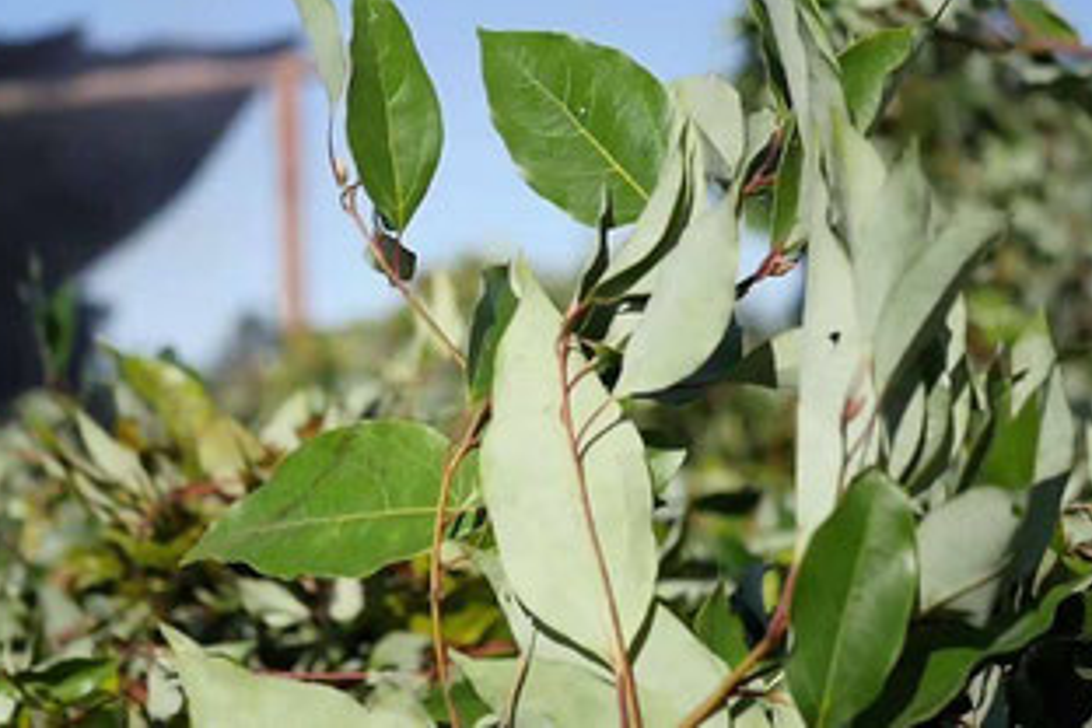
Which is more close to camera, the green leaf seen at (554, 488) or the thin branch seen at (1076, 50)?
the green leaf

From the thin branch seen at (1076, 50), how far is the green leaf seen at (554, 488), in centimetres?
around 40.1cm

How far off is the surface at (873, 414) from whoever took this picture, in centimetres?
around 65.6cm

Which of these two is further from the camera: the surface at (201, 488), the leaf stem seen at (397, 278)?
the surface at (201, 488)

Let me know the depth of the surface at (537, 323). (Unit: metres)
around 0.704m

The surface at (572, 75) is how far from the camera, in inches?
around 29.5in

